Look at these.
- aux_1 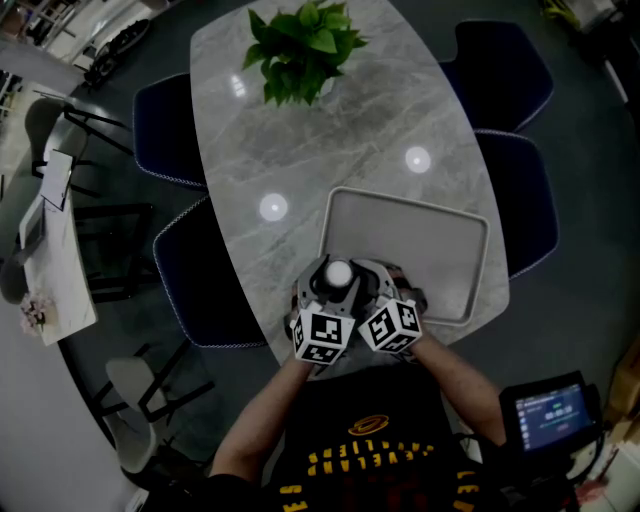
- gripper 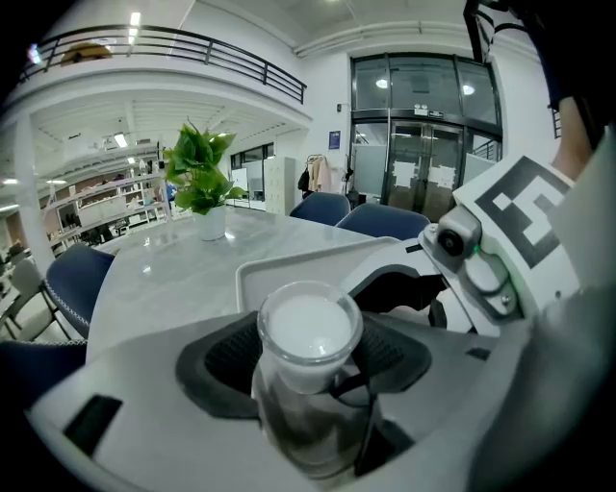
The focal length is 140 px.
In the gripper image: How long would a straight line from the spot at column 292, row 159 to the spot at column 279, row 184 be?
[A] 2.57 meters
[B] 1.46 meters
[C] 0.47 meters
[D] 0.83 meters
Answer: [D]
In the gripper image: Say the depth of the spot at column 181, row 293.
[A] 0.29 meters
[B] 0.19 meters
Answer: [B]
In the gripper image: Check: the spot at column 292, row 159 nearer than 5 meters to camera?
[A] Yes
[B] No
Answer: [A]
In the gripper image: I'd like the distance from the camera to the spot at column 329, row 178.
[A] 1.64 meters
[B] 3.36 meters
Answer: [B]
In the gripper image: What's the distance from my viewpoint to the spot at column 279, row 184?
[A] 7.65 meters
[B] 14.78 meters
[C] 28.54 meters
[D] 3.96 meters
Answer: [D]
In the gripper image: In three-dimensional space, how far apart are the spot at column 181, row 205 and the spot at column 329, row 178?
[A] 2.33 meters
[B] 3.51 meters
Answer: [B]
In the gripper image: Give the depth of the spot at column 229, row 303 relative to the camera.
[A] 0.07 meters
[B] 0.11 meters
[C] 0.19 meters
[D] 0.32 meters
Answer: [C]
